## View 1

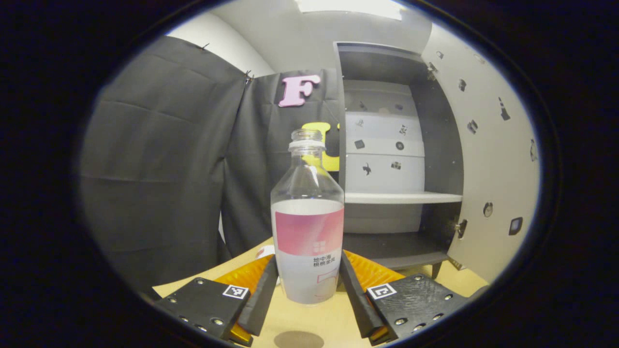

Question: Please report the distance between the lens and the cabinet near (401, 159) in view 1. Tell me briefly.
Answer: Maybe 57.7 cm.

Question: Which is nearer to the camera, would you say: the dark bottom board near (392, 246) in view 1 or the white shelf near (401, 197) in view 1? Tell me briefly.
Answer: The white shelf.

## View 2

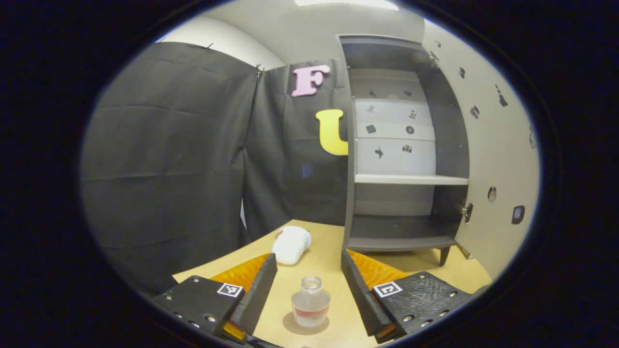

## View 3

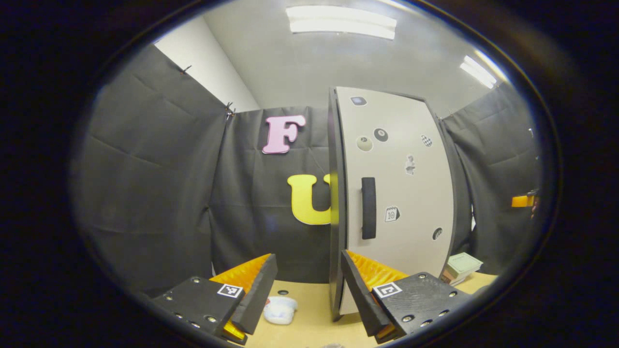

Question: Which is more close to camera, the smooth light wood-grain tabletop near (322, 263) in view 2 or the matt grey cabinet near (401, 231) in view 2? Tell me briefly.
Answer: The matt grey cabinet is nearer.

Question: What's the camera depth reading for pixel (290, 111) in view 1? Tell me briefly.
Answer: That's 95.8 cm.

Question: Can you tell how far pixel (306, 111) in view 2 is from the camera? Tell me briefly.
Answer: I'd estimate 94.8 cm.

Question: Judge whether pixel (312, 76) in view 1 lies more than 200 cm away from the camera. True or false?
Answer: False.

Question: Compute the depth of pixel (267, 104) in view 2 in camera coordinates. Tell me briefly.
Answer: The camera is 105.1 cm from pixel (267, 104) in view 2.

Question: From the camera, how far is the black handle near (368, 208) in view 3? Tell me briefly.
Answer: Estimated at 30.6 cm.

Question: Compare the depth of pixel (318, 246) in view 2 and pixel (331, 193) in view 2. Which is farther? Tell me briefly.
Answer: Pixel (331, 193) in view 2 lies farther out.

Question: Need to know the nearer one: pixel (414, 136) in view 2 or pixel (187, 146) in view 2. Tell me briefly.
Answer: That would be pixel (414, 136) in view 2.

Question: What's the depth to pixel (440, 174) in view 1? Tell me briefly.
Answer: 41.8 cm.

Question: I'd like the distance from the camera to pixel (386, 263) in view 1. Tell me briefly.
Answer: 31.8 cm, roughly.

